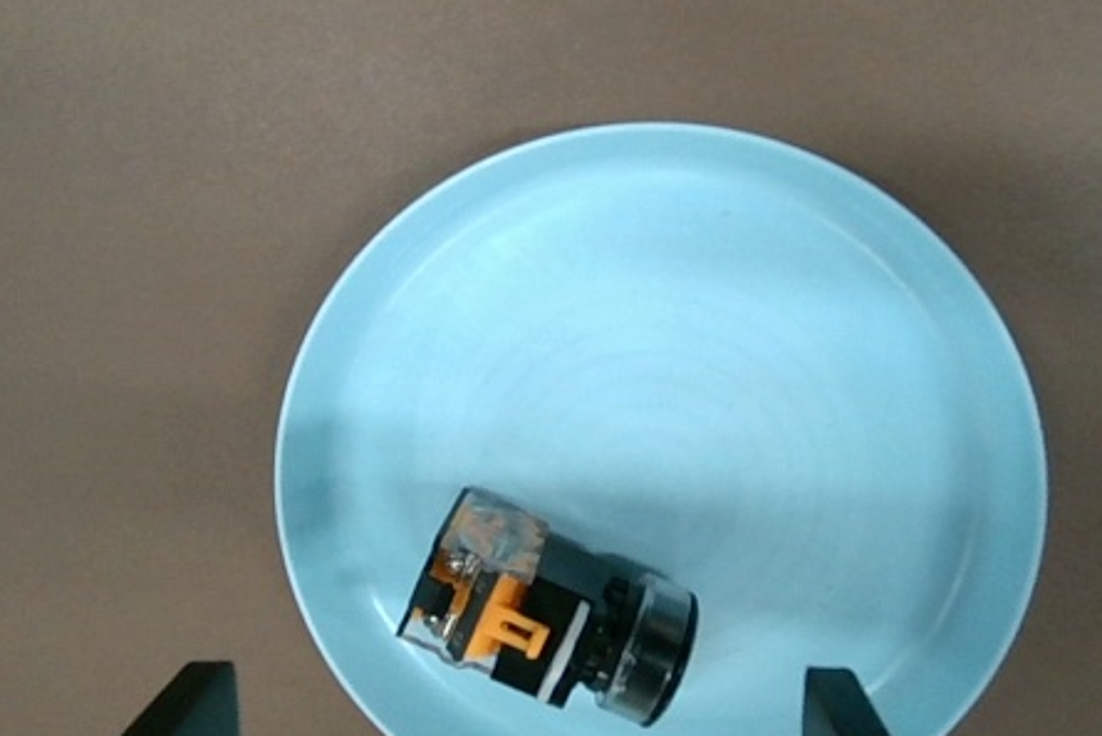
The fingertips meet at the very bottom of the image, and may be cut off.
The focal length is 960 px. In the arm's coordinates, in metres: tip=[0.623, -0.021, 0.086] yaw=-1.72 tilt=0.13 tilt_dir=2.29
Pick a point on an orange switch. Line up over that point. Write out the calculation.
Orange switch: pixel (551, 613)
Going straight down, the gripper lands at: (559, 567)
Error right in the picture ≈ -0.002 m
Error up in the picture ≈ -0.008 m
Picture right, in the arm's axes = (cos(yaw), sin(yaw)) = (cos(-1.72), sin(-1.72)) = (-0.149, -0.989)
Picture up, in the arm's axes = (-sin(yaw), cos(yaw)) = (0.989, -0.149)
Move = error right · picture right + error up · picture up = -0.002 · (-0.149, -0.989) + (-0.008) · (0.989, -0.149) = (-0.008, 0.003) m
New position = tip + move = (0.623, -0.021) + (-0.008, 0.003) = (0.615, -0.018) m
Distance to move = √((-0.008)² + 0.003²) = 0.009 m
Already lined up (within 0.02 m)? 0.009 < 0.02, so yes
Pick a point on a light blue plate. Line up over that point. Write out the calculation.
Light blue plate: pixel (773, 368)
Going straight down, the gripper lands at: (559, 567)
Error right in the picture ≈ 0.052 m
Error up in the picture ≈ 0.044 m
Picture right, in the arm's axes = (cos(yaw), sin(yaw)) = (cos(-1.72), sin(-1.72)) = (-0.149, -0.989)
Picture up, in the arm's axes = (-sin(yaw), cos(yaw)) = (0.989, -0.149)
Move = error right · picture right + error up · picture up = 0.052 · (-0.149, -0.989) + 0.044 · (0.989, -0.149) = (0.036, -0.058) m
New position = tip + move = (0.623, -0.021) + (0.036, -0.058) = (0.659, -0.079) m
Distance to move = √(0.036² + (-0.058)²) = 0.068 m
Already lined up (within 0.02 m)? 0.068 ≥ 0.02, so no
